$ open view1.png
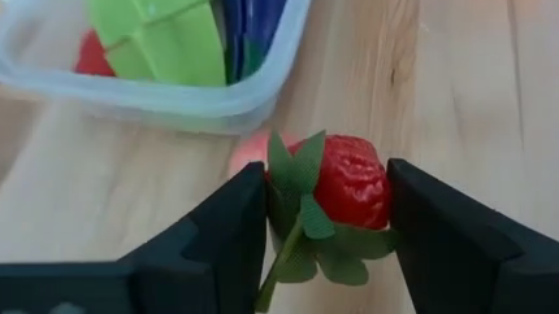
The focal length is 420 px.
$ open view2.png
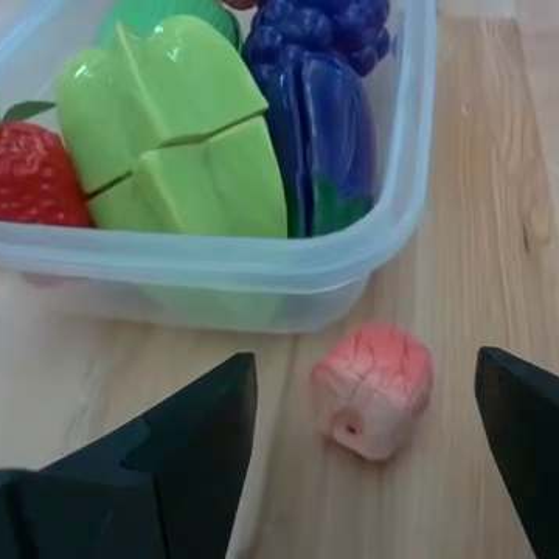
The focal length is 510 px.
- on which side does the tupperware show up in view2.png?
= left
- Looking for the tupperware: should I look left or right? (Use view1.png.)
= left
